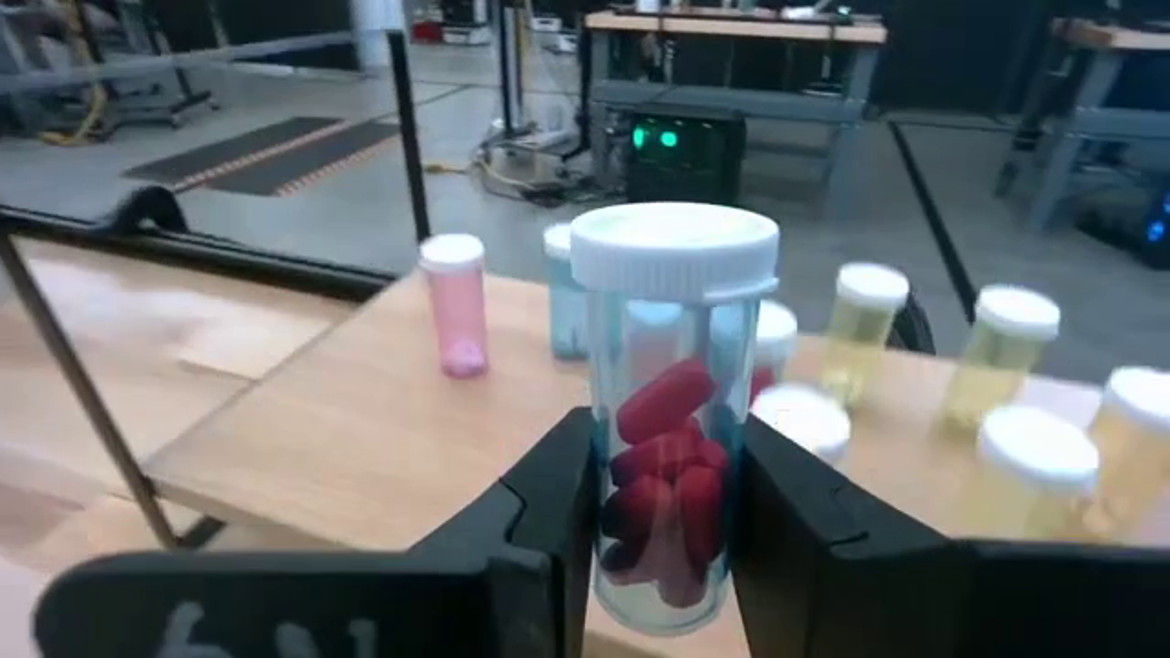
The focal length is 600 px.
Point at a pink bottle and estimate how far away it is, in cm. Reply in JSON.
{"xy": [452, 253], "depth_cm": 25.1}
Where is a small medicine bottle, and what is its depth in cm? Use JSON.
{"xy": [1030, 485], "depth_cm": 15.4}
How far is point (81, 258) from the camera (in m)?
0.480
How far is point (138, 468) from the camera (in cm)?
22.2
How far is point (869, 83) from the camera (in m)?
2.444
